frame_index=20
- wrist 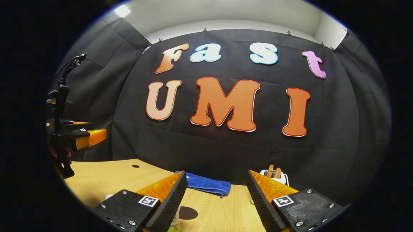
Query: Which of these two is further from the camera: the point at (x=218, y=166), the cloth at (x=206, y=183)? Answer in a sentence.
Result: For the point at (x=218, y=166) versus the cloth at (x=206, y=183), the deeper object is the point at (x=218, y=166).
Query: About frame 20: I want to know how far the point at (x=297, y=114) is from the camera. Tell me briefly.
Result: The scene depth at the point at (x=297, y=114) is 48.2 cm.
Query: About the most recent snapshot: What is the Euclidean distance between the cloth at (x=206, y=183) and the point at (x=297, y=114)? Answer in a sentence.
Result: A straight line from the cloth at (x=206, y=183) to the point at (x=297, y=114) would be 61.9 cm long.
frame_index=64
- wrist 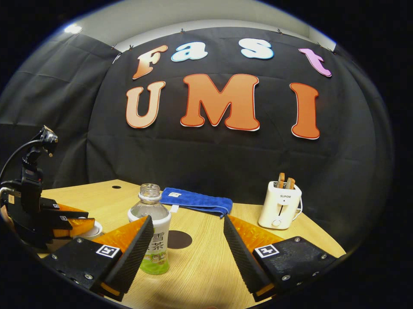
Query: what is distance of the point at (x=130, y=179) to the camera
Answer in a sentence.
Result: The z-distance from the camera to the point at (x=130, y=179) is 70.6 cm.
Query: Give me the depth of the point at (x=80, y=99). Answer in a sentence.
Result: In camera coordinates, the point at (x=80, y=99) has a depth of 63.5 cm.
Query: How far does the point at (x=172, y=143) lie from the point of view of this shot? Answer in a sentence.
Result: In camera coordinates, the point at (x=172, y=143) has a depth of 63.9 cm.
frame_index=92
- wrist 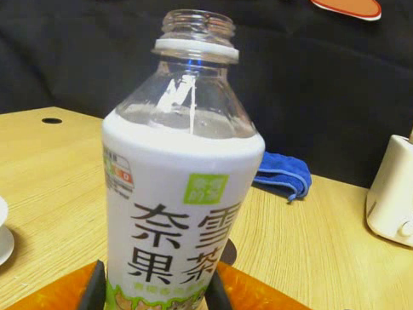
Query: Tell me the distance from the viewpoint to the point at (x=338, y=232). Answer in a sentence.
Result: The point at (x=338, y=232) lies at roughly 34.0 cm from the camera.
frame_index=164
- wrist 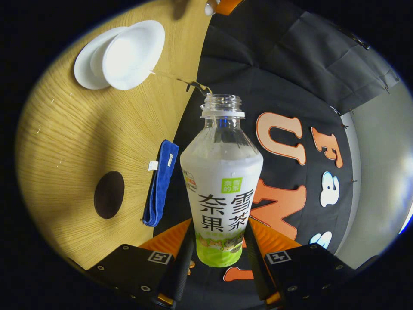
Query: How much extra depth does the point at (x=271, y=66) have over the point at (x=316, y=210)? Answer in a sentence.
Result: The front-to-back separation from the point at (x=316, y=210) back to the point at (x=271, y=66) is 11.6 cm.
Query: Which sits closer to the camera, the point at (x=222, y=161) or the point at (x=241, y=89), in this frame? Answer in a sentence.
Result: Measured from the camera, the closer of the point at (x=222, y=161) and the point at (x=241, y=89) is the point at (x=222, y=161).
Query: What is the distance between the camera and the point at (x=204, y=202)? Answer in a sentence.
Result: In this image, the depth of the point at (x=204, y=202) is roughly 8.6 cm.
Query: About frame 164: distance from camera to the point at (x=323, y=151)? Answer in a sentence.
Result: The camera is separated from the point at (x=323, y=151) by 65.9 cm.
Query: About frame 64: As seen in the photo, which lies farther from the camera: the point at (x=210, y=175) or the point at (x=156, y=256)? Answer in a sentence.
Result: Ranking the point at (x=210, y=175) and the point at (x=156, y=256) by depth, the farther comes out as the point at (x=210, y=175).
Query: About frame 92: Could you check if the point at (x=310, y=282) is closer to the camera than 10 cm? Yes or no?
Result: no
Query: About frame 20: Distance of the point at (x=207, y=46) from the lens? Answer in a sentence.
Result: From the lens, the point at (x=207, y=46) is about 79.2 cm away.
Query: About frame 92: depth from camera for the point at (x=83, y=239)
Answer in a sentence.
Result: Seen from the camera, the point at (x=83, y=239) lies at a depth of 24.1 cm.
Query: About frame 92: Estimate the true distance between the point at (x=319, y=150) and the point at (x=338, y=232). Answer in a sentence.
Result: Going straight from the point at (x=319, y=150) to the point at (x=338, y=232) covers 24.3 cm.
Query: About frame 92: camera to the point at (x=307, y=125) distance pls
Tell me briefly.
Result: The point at (x=307, y=125) is at a depth of 53.1 cm.
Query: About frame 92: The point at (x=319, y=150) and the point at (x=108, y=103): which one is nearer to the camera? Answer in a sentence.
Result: Comparing the point at (x=319, y=150) with the point at (x=108, y=103), the nearer to the camera is the point at (x=319, y=150).
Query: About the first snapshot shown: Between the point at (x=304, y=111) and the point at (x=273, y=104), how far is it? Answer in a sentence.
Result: A straight line from the point at (x=273, y=104) to the point at (x=304, y=111) would be 19.6 cm long.
